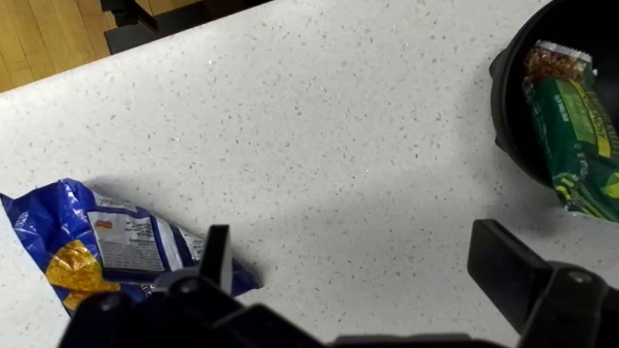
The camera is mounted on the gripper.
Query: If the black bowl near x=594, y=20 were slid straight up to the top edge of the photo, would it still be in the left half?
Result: No.
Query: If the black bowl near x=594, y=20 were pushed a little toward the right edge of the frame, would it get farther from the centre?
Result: Yes.
